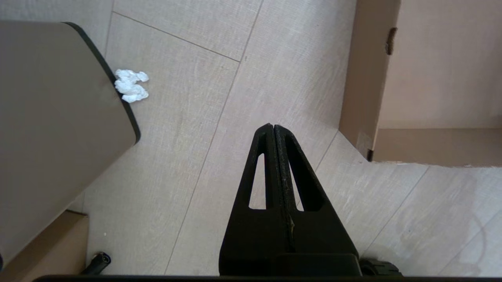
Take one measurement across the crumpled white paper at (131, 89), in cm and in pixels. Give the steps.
Real size ≈ 5.1 cm
Endpoints: (131, 102), (132, 70)
Apparent size = sqrt((132 - 131)^2 + (102 - 70)^2) = 32 px
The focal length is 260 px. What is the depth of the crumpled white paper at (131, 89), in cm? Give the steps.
Depth = focal length * real size / apparent size = 260 * 5.1 / 32 = 41.4 cm
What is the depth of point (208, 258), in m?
0.574
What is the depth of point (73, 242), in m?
0.492
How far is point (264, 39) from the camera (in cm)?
39.5
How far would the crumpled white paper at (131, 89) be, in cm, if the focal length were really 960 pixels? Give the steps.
Depth = focal length * real size / apparent size = 960 * 5.1 / 32 = 153.0 cm
